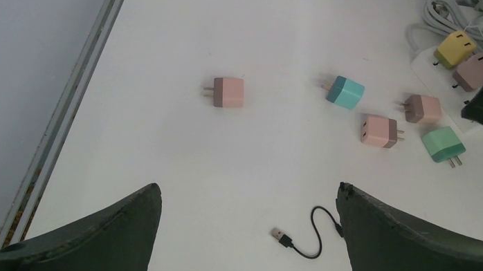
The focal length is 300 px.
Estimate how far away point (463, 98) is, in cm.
46.3
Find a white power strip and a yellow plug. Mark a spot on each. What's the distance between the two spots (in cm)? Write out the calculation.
White power strip: at (434, 76), depth ≈ 48.4 cm
Yellow plug: at (457, 47), depth ≈ 45.3 cm
Offset in the image plane ≈ 4.0 cm
Depth offset = 48.4 − 45.3 = 3.1 cm
Straight-line distance = √(offset in the image plane² + depth offset²) = √(4.0² + 3.1²) = 5.1 cm
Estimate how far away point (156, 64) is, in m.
0.487
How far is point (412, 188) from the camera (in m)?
0.436
